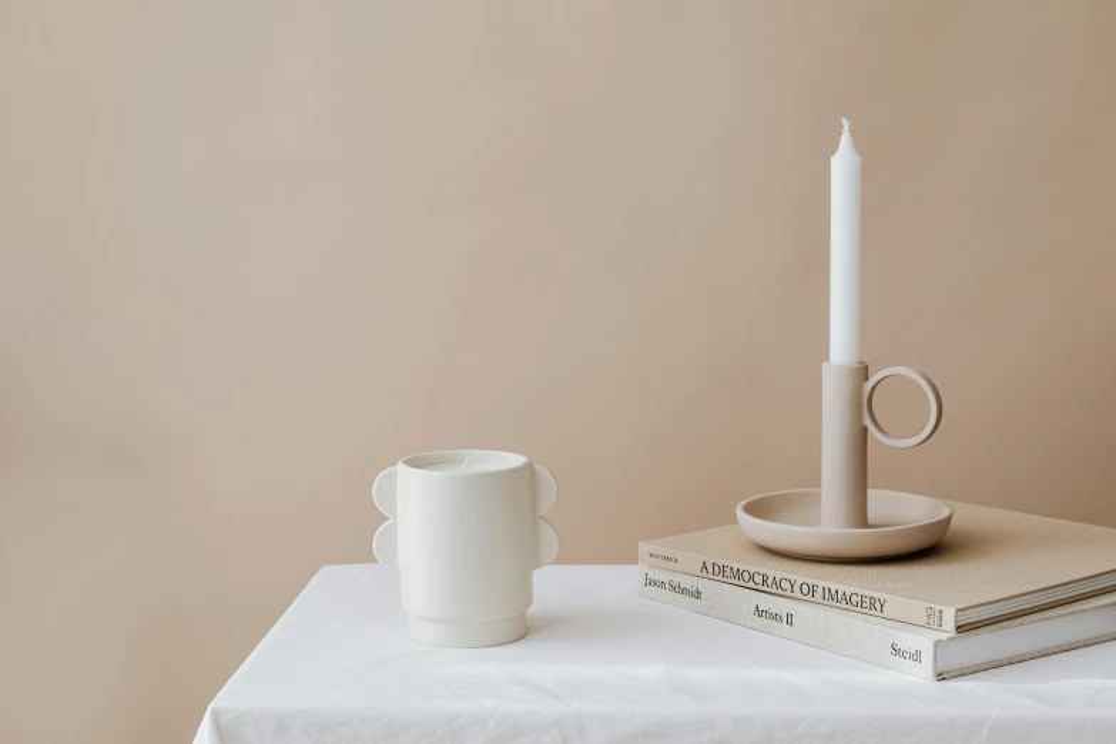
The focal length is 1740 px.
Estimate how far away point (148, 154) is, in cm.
164.8
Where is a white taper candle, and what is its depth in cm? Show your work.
Pixel: (844, 252)
Opposite edges: (844, 119), (844, 364)
Apparent size = 364 − 119 = 245 px
Physical size ≈ 17.5 cm
Depth = focal length × physical size ÷ apparent size = 1740 × 17.5 ÷ 245 = 124.3 cm
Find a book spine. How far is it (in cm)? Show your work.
Pixel: (800, 589)
Opposite edges: (640, 552), (957, 626)
Apparent size = √((957 − 640)² + (626 − 552)²) = 326 px
Physical size ≈ 21.8 cm
Depth = focal length × physical size ÷ apparent size = 1740 × 21.8 ÷ 326 = 116.4 cm
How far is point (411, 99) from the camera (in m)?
1.65
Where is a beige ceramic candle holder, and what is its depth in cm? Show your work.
Pixel: (845, 485)
Opposite edges: (814, 556), (905, 368)
Apparent size = √((905 − 814)² + (556 − 368)²) = 209 px
Physical size ≈ 14.9 cm
Depth = focal length × physical size ÷ apparent size = 1740 × 14.9 ÷ 209 = 124.0 cm
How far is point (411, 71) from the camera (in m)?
1.65
